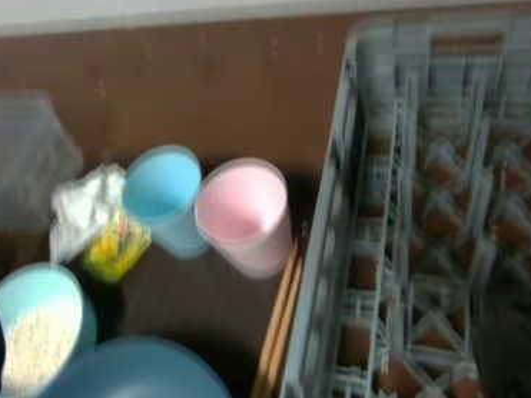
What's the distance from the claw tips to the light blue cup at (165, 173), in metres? 0.349
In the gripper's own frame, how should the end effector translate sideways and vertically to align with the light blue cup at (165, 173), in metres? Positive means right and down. [-0.071, 0.111]
